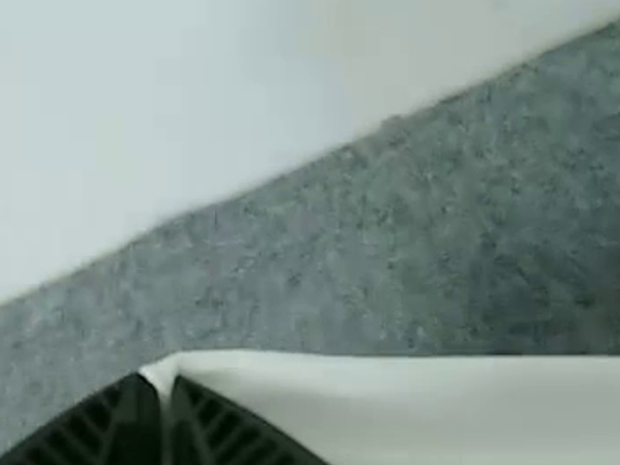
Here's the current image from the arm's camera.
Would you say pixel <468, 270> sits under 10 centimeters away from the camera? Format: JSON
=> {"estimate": false}
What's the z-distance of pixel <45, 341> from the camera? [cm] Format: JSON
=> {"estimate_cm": 36.3}
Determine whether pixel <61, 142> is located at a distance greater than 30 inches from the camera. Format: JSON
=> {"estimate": false}
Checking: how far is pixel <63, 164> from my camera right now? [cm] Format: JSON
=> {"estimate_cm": 33.1}
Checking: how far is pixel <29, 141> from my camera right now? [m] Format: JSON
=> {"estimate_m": 0.315}
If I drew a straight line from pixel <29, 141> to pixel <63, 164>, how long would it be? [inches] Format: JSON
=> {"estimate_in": 0.8}
